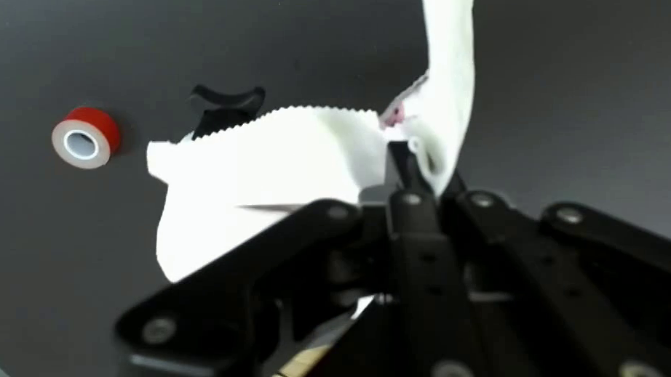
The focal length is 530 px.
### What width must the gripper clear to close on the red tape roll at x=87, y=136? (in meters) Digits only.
0.058

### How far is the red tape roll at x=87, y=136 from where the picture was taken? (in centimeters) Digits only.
47.0

